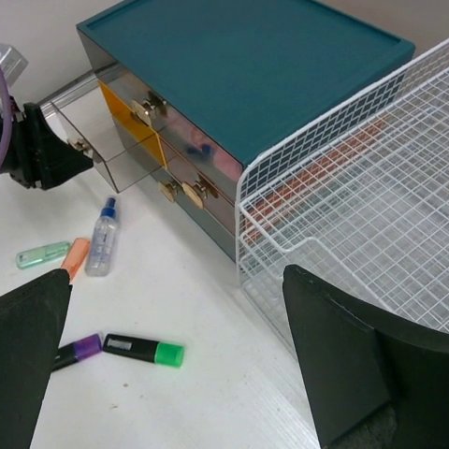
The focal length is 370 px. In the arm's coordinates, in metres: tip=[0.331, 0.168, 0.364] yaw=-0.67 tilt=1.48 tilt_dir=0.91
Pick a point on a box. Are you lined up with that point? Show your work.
Box: pixel (209, 81)
Going straight down, the gripper lands at: (216, 411)
Gap right in the image ≈ 0.016 m
Gap up in the image ≈ 0.271 m
Image right, in the arm's axes = (cos(yaw), sin(yaw)) = (cos(-0.67), sin(-0.67)) = (0.784, -0.621)
Image up, in the arm's axes = (-sin(yaw), cos(yaw)) = (0.621, 0.784)
Move = gap right * image right + gap up * image up = 0.016 * (0.784, -0.621) + 0.271 * (0.621, 0.784) = (0.181, 0.203) m
New position = tip + move = (0.331, 0.168) + (0.181, 0.203) = (0.512, 0.371) m
Length of the move = sqrt(0.181^2 + 0.203^2) = 0.272 m
Lined up (within 0.02 m)? 0.272 >= 0.02, so no
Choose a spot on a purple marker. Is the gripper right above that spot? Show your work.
Purple marker: pixel (88, 346)
Going straight down, the gripper lands at: (216, 411)
Gap right in the image ≈ -0.159 m
Gap up in the image ≈ 0.077 m
Image right, in the arm's axes = (cos(yaw), sin(yaw)) = (cos(-0.67), sin(-0.67)) = (0.784, -0.621)
Image up, in the arm's axes = (-sin(yaw), cos(yaw)) = (0.621, 0.784)
Move = gap right * image right + gap up * image up = -0.159 * (0.784, -0.621) + 0.077 * (0.621, 0.784) = (-0.077, 0.159) m
New position = tip + move = (0.331, 0.168) + (-0.077, 0.159) = (0.254, 0.327) m
Length of the move = sqrt((-0.077)^2 + 0.159^2) = 0.177 m
Lined up (within 0.02 m)? 0.177 >= 0.02, so no
